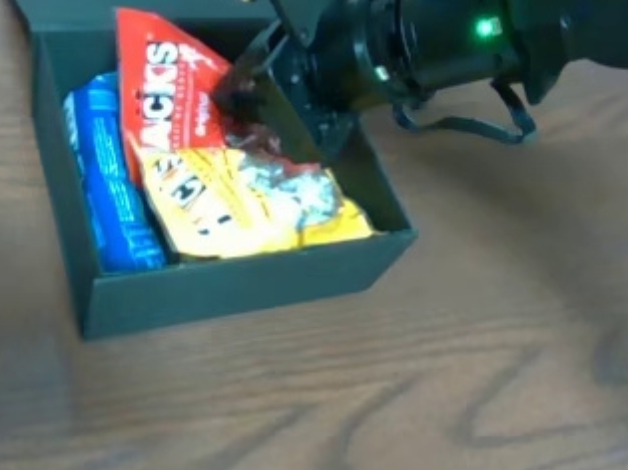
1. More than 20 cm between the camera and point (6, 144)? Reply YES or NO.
YES
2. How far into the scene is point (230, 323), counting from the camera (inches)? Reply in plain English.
Point (230, 323) sits 16.5 in from the camera.
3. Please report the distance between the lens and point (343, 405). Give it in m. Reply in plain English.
The camera sees point (343, 405) at a depth of 0.418 m.
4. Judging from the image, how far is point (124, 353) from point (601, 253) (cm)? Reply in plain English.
Taking depth into account, point (124, 353) and point (601, 253) are 41.3 cm apart.
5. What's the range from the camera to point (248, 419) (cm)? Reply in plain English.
Point (248, 419) appears at a camera distance of 38.8 cm.
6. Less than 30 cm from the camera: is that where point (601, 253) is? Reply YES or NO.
NO
